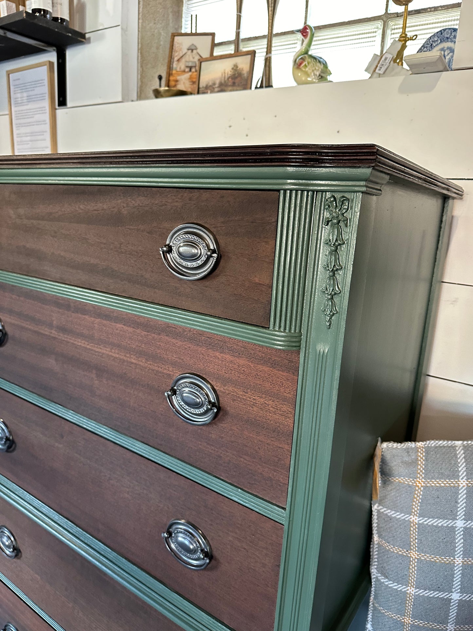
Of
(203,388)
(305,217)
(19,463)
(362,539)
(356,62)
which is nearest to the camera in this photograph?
(305,217)

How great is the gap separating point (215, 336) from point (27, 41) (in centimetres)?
156

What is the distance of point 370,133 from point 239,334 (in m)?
0.74

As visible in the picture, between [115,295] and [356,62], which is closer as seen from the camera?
[115,295]

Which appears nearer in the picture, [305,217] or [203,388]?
[305,217]

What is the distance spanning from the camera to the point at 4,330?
100cm

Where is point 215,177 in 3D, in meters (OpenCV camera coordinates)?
(-0.03, -0.19, 0.61)

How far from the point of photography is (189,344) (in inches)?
27.5

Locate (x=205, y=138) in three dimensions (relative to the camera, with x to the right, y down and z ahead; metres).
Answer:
(-0.09, -0.53, 1.38)

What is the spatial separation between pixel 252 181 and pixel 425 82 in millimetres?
682

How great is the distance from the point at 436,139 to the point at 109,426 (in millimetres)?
923

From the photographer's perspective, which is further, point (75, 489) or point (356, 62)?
point (356, 62)

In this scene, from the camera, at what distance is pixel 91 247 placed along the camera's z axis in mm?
801

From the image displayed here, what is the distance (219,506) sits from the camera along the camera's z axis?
715 millimetres

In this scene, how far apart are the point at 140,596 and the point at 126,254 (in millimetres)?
619

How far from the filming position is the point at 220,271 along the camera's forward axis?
647mm

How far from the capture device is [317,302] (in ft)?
1.91

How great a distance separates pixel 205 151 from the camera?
0.60 metres

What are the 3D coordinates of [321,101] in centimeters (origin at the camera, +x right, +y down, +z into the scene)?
(22, -54, 116)

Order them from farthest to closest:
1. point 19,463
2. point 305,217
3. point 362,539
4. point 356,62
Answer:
point 356,62, point 19,463, point 362,539, point 305,217

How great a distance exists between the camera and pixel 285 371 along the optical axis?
0.62 metres

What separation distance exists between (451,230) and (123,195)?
733mm

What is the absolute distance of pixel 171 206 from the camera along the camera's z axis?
68 centimetres
